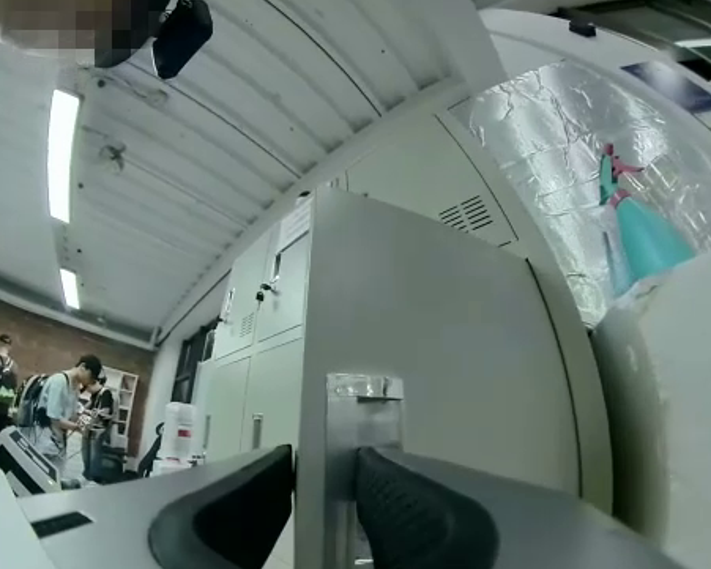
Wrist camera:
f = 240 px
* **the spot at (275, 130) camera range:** 156.4 cm
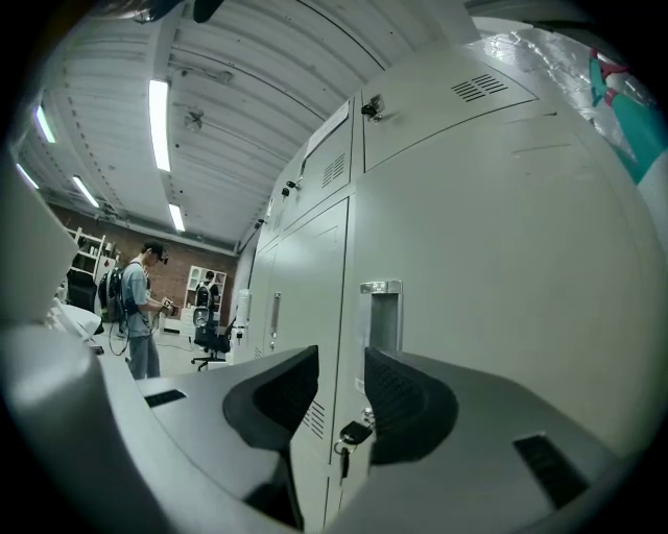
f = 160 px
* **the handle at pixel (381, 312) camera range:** 15.6 cm
